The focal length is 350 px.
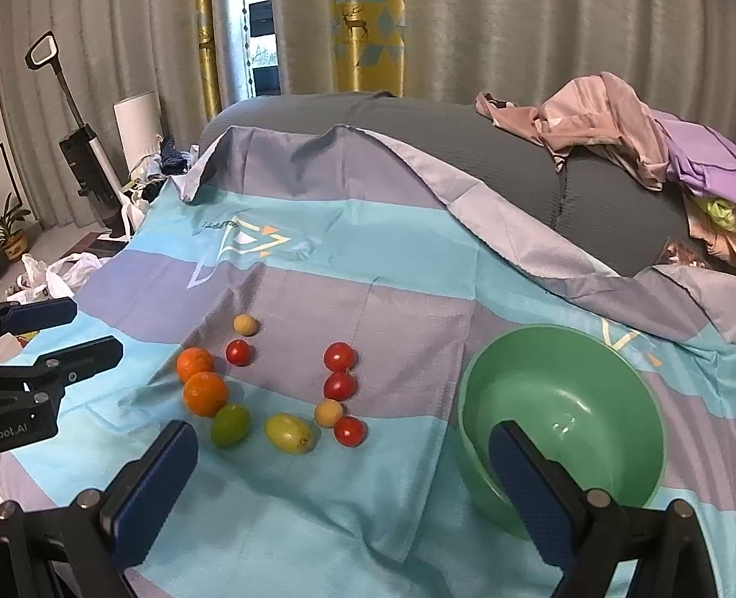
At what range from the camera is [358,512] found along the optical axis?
8.97 inches

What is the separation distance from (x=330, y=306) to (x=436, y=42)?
85.8cm

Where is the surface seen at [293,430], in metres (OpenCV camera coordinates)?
(-0.063, 0.110, 0.275)

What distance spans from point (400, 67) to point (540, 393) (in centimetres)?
97.6

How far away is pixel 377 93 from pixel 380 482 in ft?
2.32

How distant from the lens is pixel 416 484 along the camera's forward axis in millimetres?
241

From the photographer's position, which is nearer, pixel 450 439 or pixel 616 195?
pixel 450 439

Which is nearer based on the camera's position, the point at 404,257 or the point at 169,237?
the point at 404,257

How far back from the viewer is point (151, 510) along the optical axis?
6.5 centimetres

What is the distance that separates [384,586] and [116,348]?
22.4 centimetres

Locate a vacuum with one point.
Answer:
(84,146)

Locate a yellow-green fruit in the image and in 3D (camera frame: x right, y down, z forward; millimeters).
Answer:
(290, 434), at (-64, 113, 273)

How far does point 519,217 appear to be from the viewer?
50.5cm

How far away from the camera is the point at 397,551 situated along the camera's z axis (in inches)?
7.91

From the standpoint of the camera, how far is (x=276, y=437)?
10.82 inches

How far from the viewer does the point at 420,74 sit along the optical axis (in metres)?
0.87

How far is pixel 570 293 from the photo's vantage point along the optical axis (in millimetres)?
430

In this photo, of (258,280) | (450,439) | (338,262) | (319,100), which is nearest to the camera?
(450,439)

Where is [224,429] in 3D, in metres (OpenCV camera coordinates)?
(-0.127, 0.115, 0.278)

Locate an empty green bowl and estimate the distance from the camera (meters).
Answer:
(574, 385), 0.310 meters
